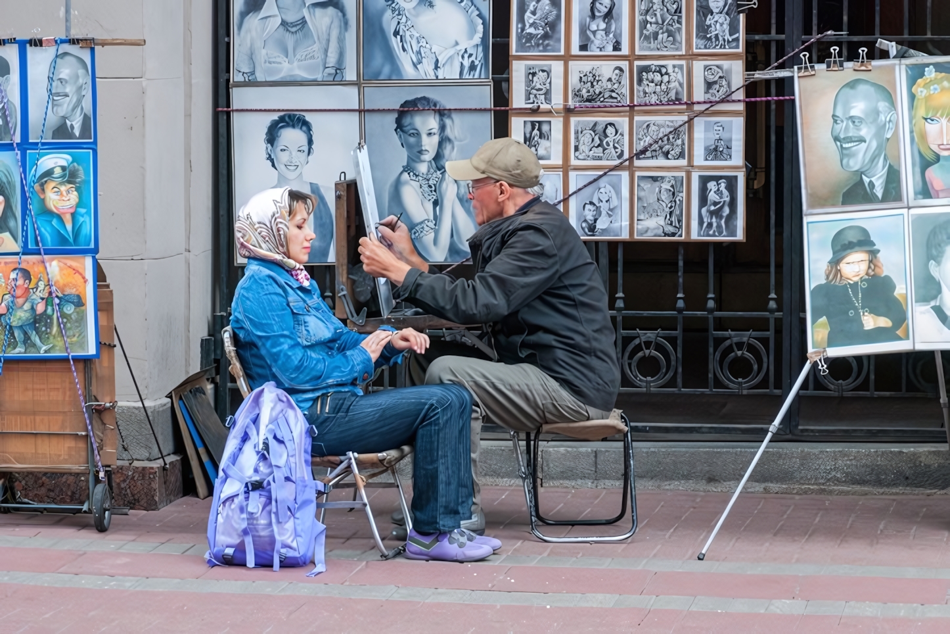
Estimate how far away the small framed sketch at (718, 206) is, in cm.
1266.4
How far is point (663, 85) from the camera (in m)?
12.633
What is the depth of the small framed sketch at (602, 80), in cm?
1271.1
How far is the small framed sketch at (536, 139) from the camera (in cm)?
1281.2
